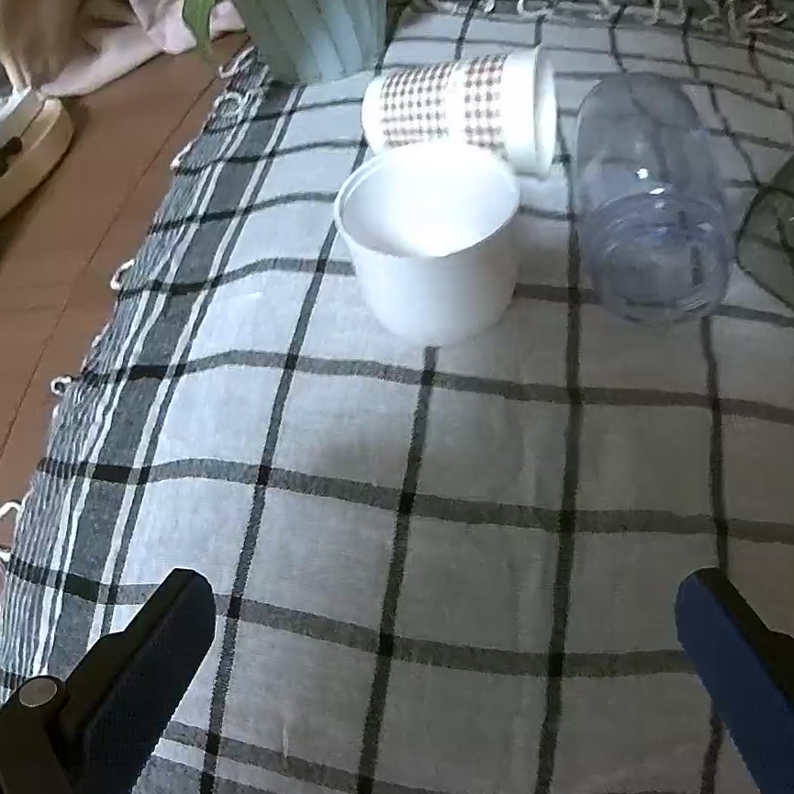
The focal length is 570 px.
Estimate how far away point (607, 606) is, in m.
0.179
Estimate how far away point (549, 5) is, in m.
0.383
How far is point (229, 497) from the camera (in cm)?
21.1
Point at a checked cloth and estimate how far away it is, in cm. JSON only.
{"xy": [443, 711], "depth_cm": 16.8}
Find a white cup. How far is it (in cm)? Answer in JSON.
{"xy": [423, 218], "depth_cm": 21.4}
